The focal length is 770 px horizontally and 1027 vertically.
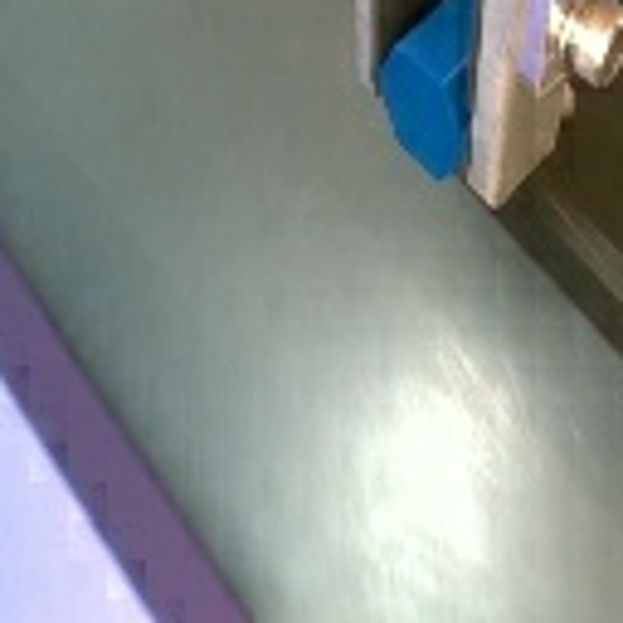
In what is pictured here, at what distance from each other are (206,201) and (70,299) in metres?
0.055

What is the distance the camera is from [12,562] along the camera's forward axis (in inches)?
8.15

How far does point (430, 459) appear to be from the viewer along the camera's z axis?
23.1cm

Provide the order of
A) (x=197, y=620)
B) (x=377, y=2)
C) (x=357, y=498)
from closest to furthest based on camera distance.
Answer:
(x=377, y=2) < (x=197, y=620) < (x=357, y=498)

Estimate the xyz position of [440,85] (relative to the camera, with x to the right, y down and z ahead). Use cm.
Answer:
(2.5, -3.2, 14.2)

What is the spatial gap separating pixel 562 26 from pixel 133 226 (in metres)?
0.192

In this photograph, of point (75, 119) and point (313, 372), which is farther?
point (75, 119)

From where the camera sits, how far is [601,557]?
0.212 metres

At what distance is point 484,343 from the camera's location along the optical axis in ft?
0.756

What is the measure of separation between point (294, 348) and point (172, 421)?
0.146ft

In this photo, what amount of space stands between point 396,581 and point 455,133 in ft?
0.393

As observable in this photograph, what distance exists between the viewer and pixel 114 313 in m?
0.271

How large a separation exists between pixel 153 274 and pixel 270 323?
0.147ft

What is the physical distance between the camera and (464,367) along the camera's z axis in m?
0.231

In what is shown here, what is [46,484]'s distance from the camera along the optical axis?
207mm

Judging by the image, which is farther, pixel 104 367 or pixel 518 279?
pixel 104 367

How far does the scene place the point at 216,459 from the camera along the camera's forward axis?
9.92 inches

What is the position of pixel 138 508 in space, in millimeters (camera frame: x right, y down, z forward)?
(-49, 42, 229)

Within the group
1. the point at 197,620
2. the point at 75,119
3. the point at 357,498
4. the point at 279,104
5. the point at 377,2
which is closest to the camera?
the point at 377,2

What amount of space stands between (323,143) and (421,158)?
0.330 ft

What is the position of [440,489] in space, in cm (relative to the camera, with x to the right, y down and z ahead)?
(3.9, 4.0, 22.8)

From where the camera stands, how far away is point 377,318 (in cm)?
24.2

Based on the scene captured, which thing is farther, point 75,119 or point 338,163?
point 75,119
